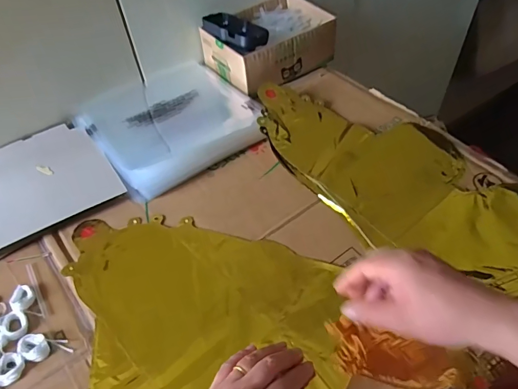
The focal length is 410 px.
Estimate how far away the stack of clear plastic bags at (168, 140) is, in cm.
59.4
